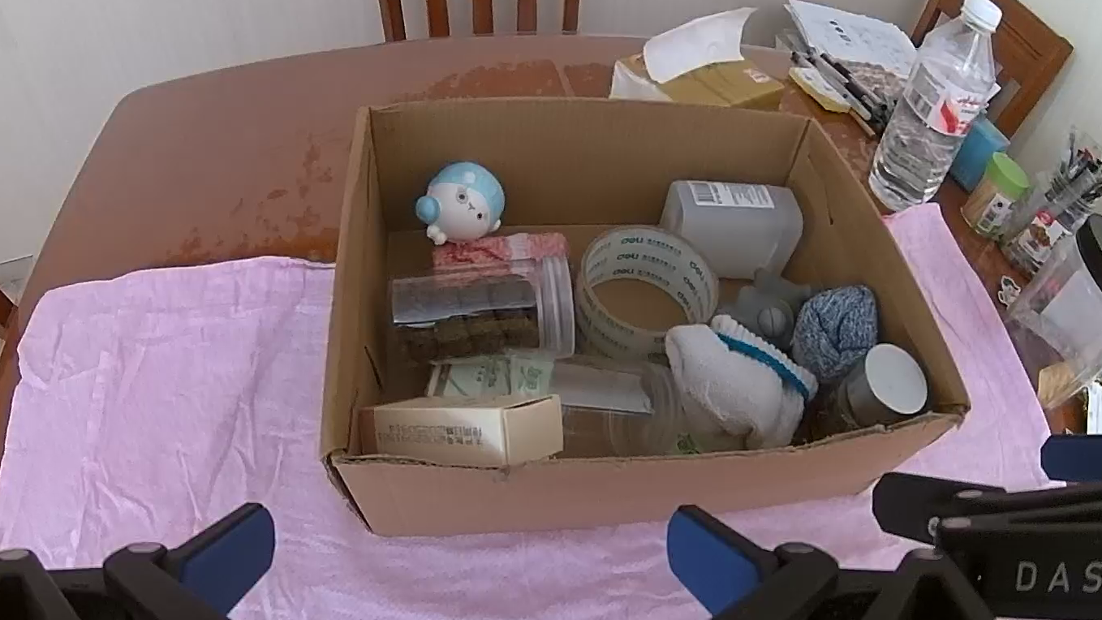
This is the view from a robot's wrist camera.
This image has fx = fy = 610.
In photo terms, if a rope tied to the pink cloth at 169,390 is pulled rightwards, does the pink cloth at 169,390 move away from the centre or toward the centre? toward the centre
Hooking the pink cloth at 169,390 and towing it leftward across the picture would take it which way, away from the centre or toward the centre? away from the centre
